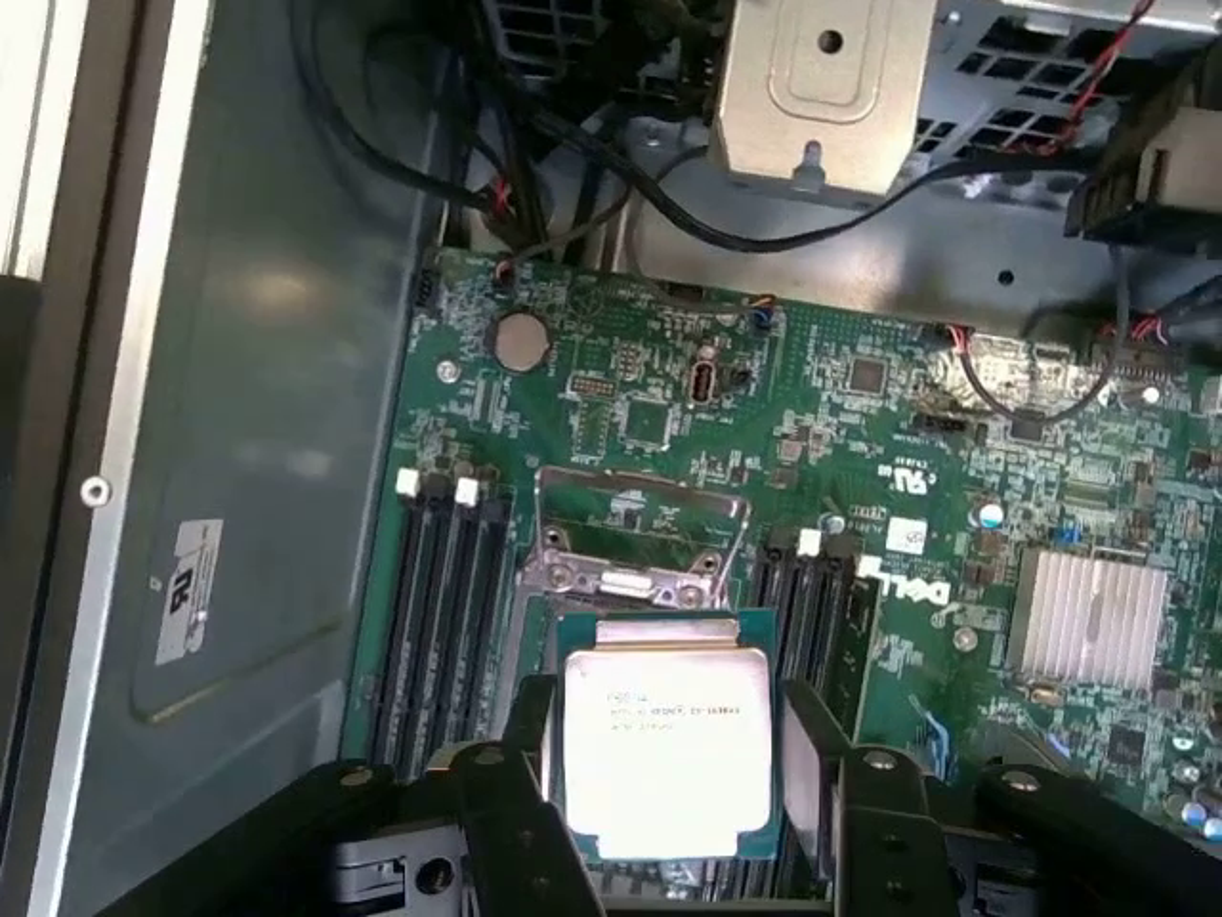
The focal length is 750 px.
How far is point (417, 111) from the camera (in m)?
0.246
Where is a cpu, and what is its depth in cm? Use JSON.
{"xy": [669, 742], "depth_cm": 13.9}
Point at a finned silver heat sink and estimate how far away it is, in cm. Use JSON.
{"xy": [1093, 616], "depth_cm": 25.2}
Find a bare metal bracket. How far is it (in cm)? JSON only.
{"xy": [821, 86], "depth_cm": 18.3}
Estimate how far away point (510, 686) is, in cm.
26.5
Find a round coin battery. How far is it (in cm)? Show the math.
Location: (520, 342)
Edge pixels: (497, 362), (541, 319)
Span in the image = √((541 − 497)² + (362 − 319)²) = 62 px
Actual span ≈ 2.1 cm
Depth = focal length × actual span / span in the image = 750 × 2.1 / 62 = 25.4 cm
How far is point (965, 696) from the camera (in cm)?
26.2
